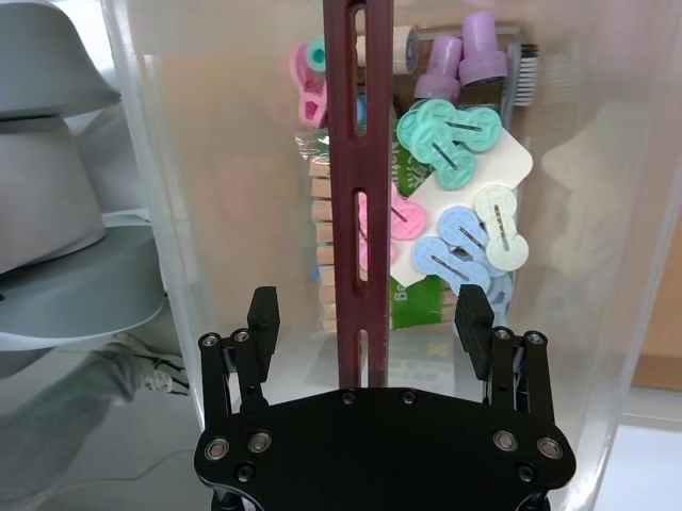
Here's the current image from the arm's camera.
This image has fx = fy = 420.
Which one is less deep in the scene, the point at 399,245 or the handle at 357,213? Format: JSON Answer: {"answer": "handle at 357,213"}
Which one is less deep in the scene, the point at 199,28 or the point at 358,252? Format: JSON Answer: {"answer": "point at 358,252"}
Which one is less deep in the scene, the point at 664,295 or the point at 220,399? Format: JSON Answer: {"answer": "point at 220,399"}
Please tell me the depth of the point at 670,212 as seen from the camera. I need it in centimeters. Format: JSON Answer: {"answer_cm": 12.5}
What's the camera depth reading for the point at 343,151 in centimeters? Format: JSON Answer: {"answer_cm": 12.0}
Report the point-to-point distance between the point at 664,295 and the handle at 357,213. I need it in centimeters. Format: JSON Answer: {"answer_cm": 27.4}
